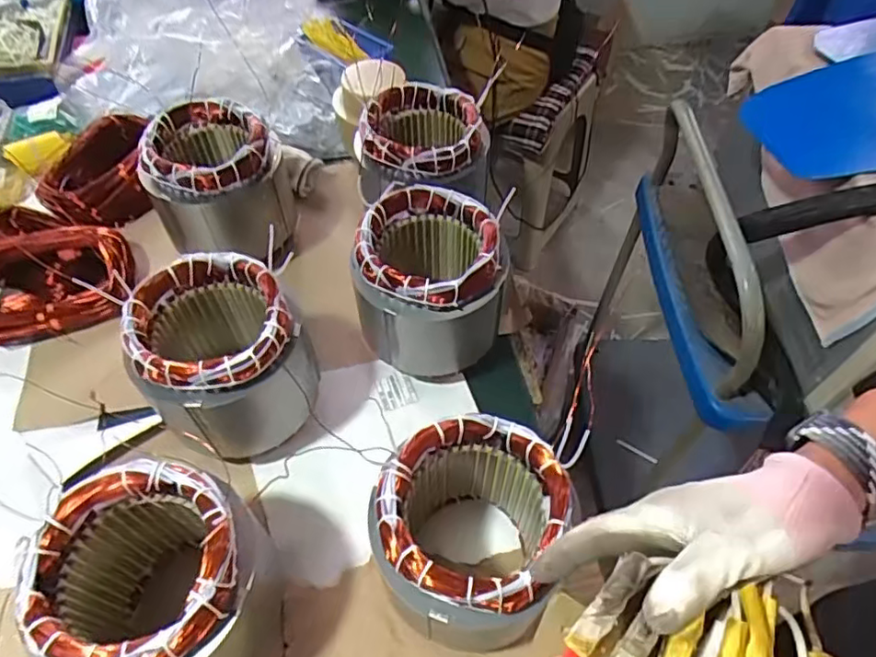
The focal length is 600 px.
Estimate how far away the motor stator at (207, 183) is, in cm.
71.4
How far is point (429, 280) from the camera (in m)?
0.569
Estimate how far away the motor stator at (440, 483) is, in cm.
48.8
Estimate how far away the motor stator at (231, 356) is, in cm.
58.3
